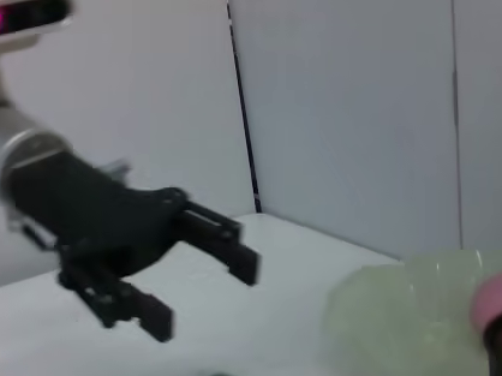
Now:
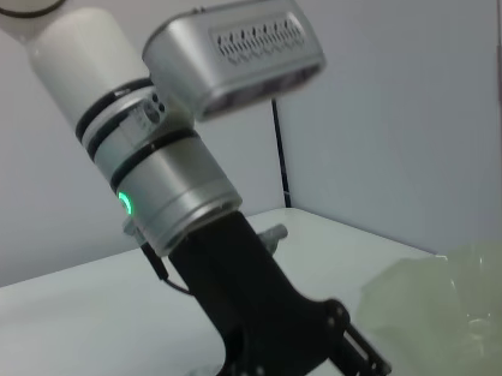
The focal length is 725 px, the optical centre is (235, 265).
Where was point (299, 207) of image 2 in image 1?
[270, 212]
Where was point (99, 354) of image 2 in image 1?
[76, 359]
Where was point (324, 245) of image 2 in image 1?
[293, 251]
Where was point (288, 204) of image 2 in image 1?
[259, 209]
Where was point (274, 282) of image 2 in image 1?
moved
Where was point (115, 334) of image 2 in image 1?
[91, 339]
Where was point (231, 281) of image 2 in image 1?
moved
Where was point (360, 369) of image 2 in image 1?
moved
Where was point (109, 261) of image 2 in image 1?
hidden
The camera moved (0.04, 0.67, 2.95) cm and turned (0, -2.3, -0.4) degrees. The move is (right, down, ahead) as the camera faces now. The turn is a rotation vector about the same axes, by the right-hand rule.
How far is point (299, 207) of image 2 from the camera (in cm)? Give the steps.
Match in image 1: (270, 212)
Lens distortion: small
With the camera's turn undone = (270, 212) rotated by (0, 2.3, 0.4) degrees = (300, 212)
Shift in y = 212 - 207 = 5 px, too small to triangulate
Depth by eye ~ 98.7 cm
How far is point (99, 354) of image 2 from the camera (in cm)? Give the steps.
Match in image 1: (76, 359)
Lens distortion: small
With the camera's turn undone = (76, 359) rotated by (0, 2.3, 0.4) degrees = (106, 357)
Shift in x = 106 - 99 = 7 px, too small to triangulate
Depth by eye ~ 65.2 cm
